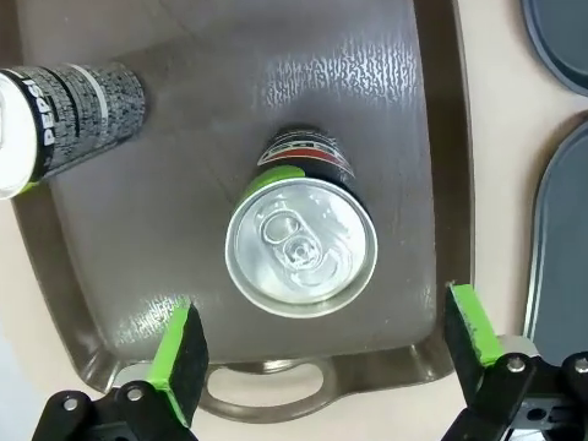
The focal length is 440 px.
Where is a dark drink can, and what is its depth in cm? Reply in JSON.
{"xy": [301, 234], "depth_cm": 14.4}
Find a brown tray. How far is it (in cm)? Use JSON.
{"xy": [301, 34], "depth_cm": 24.2}
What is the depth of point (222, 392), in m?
0.302
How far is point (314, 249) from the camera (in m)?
0.145
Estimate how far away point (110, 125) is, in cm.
20.7
